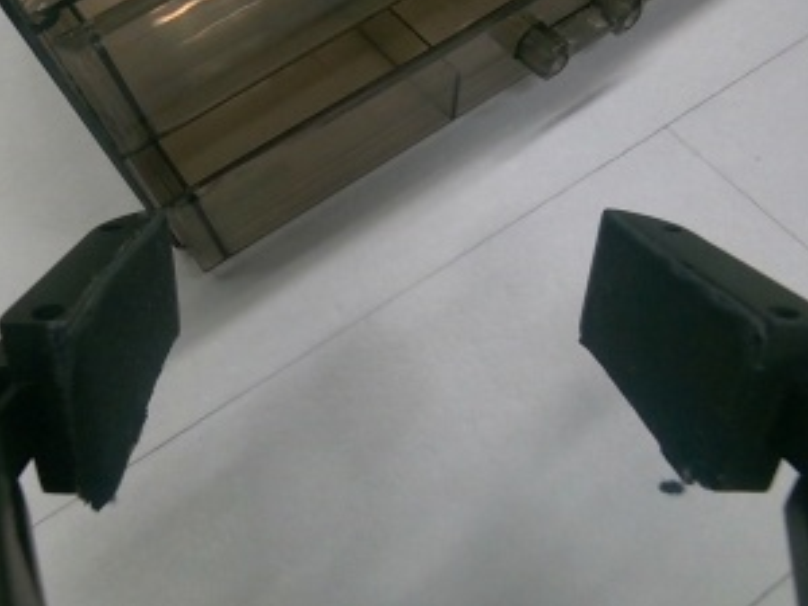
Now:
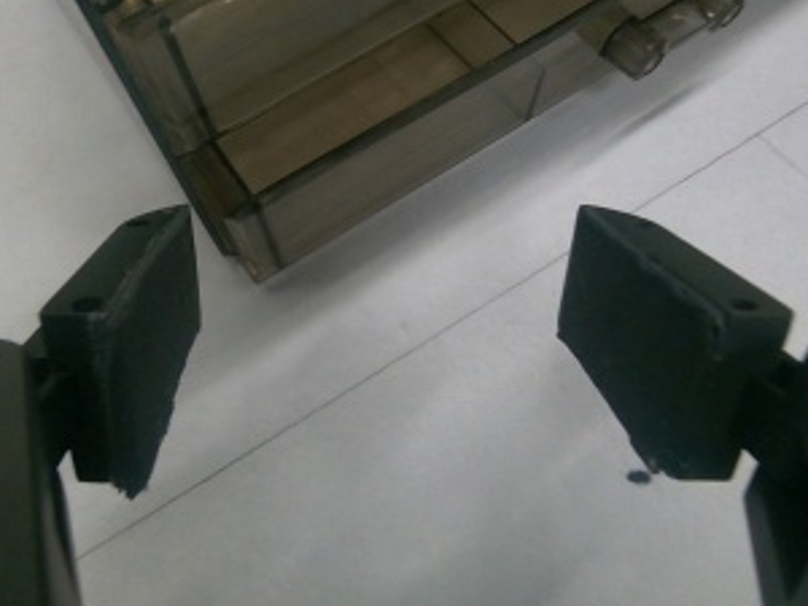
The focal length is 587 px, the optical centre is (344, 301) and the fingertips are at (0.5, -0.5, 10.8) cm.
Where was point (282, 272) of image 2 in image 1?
[228, 260]
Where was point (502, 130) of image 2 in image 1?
[431, 128]
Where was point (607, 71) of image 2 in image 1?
[525, 73]
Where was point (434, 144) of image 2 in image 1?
[362, 140]
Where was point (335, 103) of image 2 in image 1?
[266, 105]
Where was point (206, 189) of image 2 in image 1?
[148, 184]
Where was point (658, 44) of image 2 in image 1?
[562, 46]
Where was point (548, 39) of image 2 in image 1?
[458, 44]
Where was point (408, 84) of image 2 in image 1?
[335, 85]
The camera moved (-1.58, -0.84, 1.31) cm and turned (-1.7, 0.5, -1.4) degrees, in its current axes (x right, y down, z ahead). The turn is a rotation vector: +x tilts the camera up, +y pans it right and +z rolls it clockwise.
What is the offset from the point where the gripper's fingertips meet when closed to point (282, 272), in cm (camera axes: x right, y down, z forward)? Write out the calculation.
Same point in image 1: (228, 260)
Lens distortion: small
Without the rotation = (228, 260) rotated by (1.7, -0.5, 1.4) degrees = (224, 239)
Shift in x = 224 - 282 = -58 px
Pixels from centre = 224 - 344 = -120 px
Depth = (focal length · move right - pixels from centre · move ahead) / shift = (587 · (-1.58) - (-120) · 1.31) / (-58) = (-927.46 - (-157.2)) / (-58) = -770.26 / (-58) = 13.3 cm
Right of the camera = (x - centre x) · depth / focal length = (282 - 344) · 13.3 / 587 = -1.4 cm
Down from the camera = (y - centre y) · depth / focal length = (272 - 301) · 13.3 / 587 = -0.7 cm
From the fingertips = (right, down, depth) - fingertips = (-1.4, -0.7, 13.3) - (0.5, -0.5, 10.8) = (-1.9, -0.2, 2.5) cm
Between the fingers? no
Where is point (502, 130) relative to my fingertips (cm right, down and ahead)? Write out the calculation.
Same point in image 1: (431, 128)
Lens distortion: small
Without the rotation = (431, 128) rotated by (1.7, -0.5, 1.4) degrees = (431, 111)
Shift in x = 431 - 502 = -71 px
Pixels from centre = 431 - 344 = 87 px
Depth = (focal length · move right - pixels from centre · move ahead) / shift = (587 · (-1.58) - 87 · 1.31) / (-71) = (-927.46 - 113.97) / (-71) = -1041.43 / (-71) = 14.7 cm
Right of the camera = (x - centre x) · depth / focal length = (502 - 344) · 14.7 / 587 = 4.0 cm
Down from the camera = (y - centre y) · depth / focal length = (130 - 301) · 14.7 / 587 = -4.3 cm
From the fingertips = (right, down, depth) - fingertips = (4.0, -4.3, 14.7) - (0.5, -0.5, 10.8) = (3.5, -3.8, 3.9) cm
Between the fingers? no
